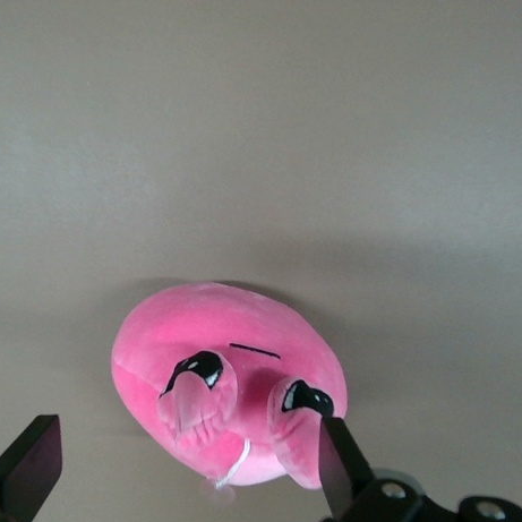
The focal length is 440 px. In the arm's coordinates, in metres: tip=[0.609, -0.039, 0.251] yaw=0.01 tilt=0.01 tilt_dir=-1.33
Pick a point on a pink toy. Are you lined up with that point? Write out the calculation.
Pink toy: pixel (225, 374)
Going straight down, the gripper lands at: (198, 373)
Error right in the image ~ 0.015 m
Error up in the image ~ -0.003 m
Image right, in the arm's axes = (cos(yaw), sin(yaw)) = (cos(0.01), sin(0.01)) = (1.000, 0.010)
Image up, in the arm's axes = (-sin(yaw), cos(yaw)) = (-0.010, 1.000)
Move = error right * image right + error up * image up = 0.015 * (1.000, 0.010) + (-0.003) * (-0.010, 1.000) = (0.015, -0.003) m
Target = tip + move = (0.609, -0.039) + (0.015, -0.003) = (0.624, -0.042) m
Distance to move = sqrt(0.015**2 + (-0.003)**2) = 0.015 m
Lined up (within 0.02 m)? 0.015 < 0.02, so yes
